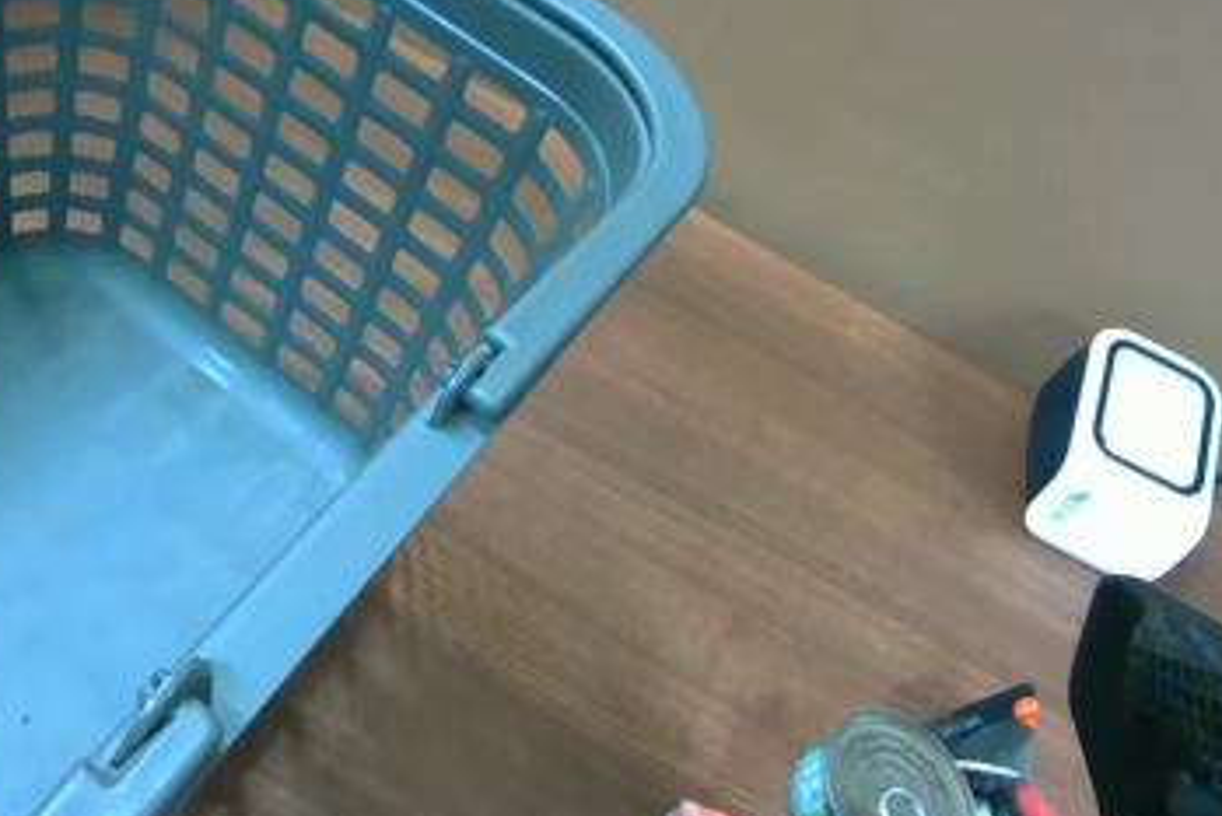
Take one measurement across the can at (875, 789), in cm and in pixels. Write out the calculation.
True size: about 7.9 cm
Edges: (793, 789), (968, 789)
Apparent size = 968 - 793 = 175 px
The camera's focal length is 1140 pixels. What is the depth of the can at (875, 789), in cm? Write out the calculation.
Distance from the camera = focal length * true size / apparent size = 1140 * 7.9 / 175 = 51.5 cm
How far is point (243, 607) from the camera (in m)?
0.22
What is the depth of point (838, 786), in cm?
49.4
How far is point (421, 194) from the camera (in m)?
0.44
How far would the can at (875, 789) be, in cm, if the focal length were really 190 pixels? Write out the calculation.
Distance from the camera = focal length * true size / apparent size = 190 * 7.9 / 175 = 8.6 cm
